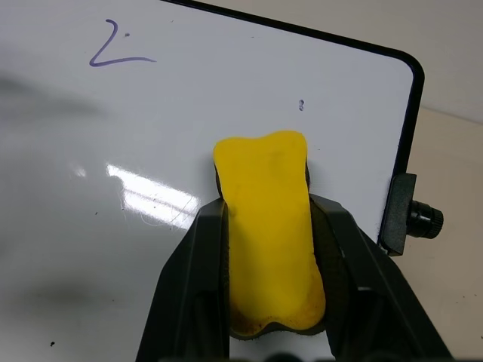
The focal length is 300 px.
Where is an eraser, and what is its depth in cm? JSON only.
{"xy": [268, 233], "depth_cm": 9.2}
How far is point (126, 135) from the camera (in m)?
0.14
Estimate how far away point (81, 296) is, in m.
0.11
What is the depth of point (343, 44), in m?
0.15
